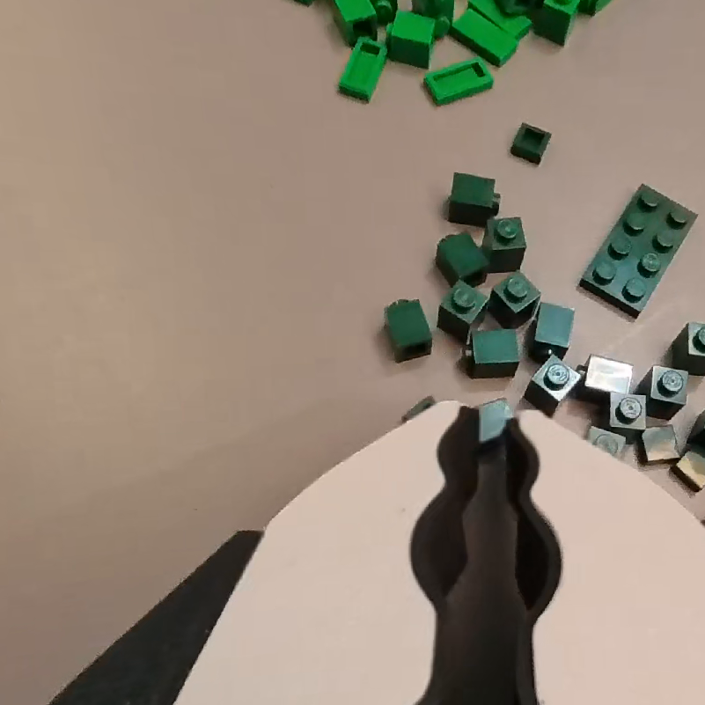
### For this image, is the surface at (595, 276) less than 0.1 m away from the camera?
no

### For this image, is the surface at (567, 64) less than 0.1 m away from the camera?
no

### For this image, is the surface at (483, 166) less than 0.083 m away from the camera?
no

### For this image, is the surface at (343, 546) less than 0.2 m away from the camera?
yes

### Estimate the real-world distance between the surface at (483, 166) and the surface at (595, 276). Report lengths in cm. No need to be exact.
Close to 4 cm.

